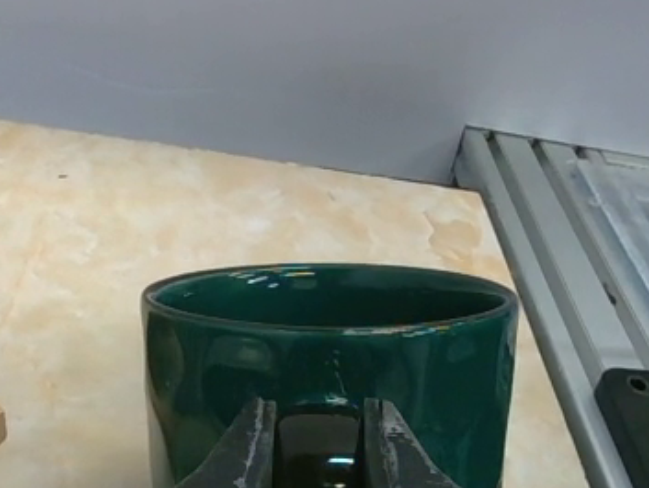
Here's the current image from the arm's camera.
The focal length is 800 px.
Q1. how far apart the surface at [265, 258] and the surface at [24, 435]
In millimeters, please.
A1. Approximately 136 mm

Q2. how far apart the surface at [52, 301] and the surface at [342, 334]
In millimeters, please.
A2. Approximately 189 mm

Q3. how far apart the surface at [164, 352] and the surface at [8, 347]
In millimeters, please.
A3. Approximately 138 mm

Q4. Would you say the surface at [8, 453] or the surface at [164, 352] is farther from the camera?
A4. The surface at [8, 453]

Q5. depth from camera for the surface at [52, 301]
In millimeters, please.
A5. Approximately 302 mm

Q6. From the camera, how far is the surface at [342, 334]? In millimeters, please.
A6. Approximately 148 mm

Q7. Estimate the distance between the camera and the surface at [265, 258]. In millimeters, please.
A7. Approximately 351 mm

Q8. How far back from the lens is the surface at [8, 347]? In millimeters, please.
A8. Approximately 278 mm

